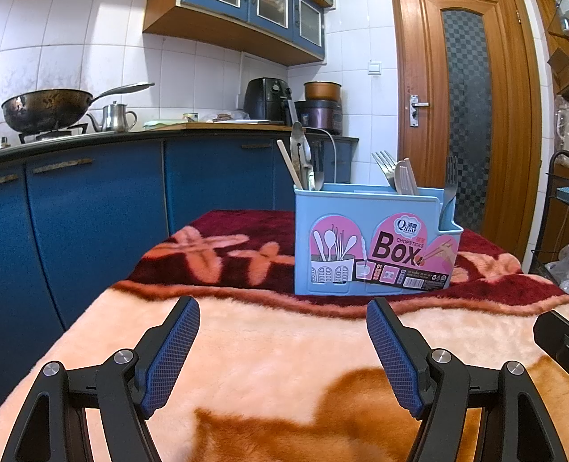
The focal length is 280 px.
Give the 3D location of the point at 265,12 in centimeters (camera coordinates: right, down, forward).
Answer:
(-9.3, -107.6, 104.6)

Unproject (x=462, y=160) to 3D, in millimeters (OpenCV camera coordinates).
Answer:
(939, -370, 1207)

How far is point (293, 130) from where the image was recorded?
28.3 centimetres

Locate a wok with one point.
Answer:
(48, 109)

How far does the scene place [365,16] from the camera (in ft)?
4.209

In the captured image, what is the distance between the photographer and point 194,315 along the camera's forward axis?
0.351ft

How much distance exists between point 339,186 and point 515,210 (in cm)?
141.3

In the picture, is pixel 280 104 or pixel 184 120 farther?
pixel 280 104

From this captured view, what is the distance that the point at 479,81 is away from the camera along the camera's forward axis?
1.025 meters

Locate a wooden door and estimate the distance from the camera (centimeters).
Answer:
[465, 109], 111.6 centimeters

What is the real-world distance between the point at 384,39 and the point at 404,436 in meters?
1.791

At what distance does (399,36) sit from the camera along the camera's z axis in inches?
46.26

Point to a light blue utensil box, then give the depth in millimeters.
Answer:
[374,241], 256 millimeters

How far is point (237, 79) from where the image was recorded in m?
1.389

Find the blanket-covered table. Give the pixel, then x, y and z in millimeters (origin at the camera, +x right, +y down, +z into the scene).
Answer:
(292, 368), at (5, 97, 177)

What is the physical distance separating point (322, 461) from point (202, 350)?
121 millimetres

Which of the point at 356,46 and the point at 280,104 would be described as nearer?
the point at 280,104

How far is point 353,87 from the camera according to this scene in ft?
4.916

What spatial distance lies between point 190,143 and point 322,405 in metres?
0.743

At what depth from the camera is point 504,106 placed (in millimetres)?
987

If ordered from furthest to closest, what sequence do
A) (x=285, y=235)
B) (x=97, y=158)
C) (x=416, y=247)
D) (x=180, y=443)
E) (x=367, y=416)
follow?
(x=97, y=158) → (x=285, y=235) → (x=416, y=247) → (x=367, y=416) → (x=180, y=443)
